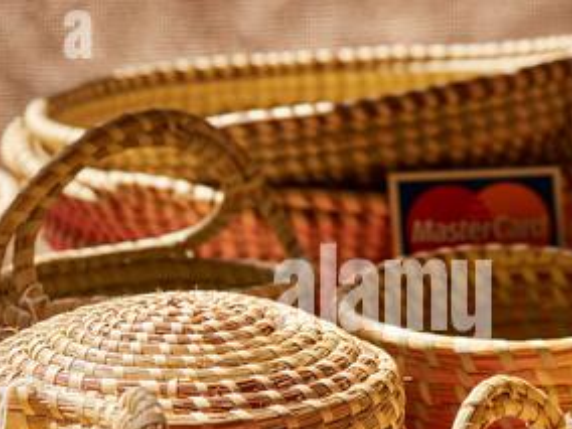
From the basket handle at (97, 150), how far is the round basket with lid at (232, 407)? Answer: about 0.8 ft
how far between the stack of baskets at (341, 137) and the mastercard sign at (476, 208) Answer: about 0.3 ft
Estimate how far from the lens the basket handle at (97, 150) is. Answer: about 4.5 ft
